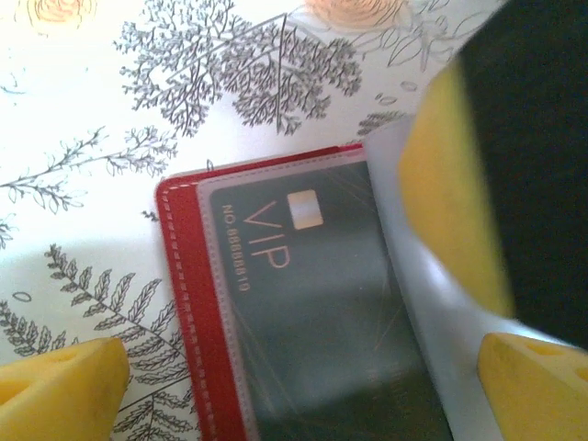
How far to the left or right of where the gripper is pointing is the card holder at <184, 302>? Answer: About 0.034 m left, I think.
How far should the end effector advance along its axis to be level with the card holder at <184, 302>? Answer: 0.013 m from the fingertips.
